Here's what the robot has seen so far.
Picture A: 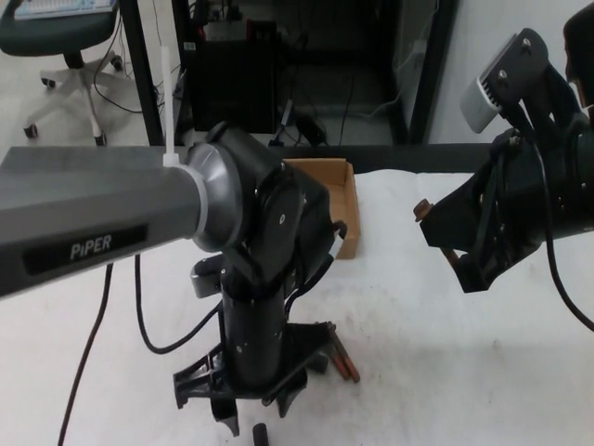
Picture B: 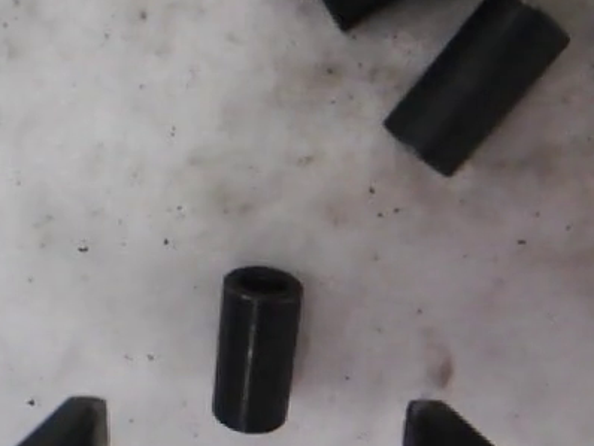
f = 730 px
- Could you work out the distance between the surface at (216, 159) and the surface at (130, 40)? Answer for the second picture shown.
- 1.2 inches.
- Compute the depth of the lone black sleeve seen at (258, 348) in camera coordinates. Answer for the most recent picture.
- 6.2 inches.
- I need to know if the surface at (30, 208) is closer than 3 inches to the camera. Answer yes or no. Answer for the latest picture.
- No.
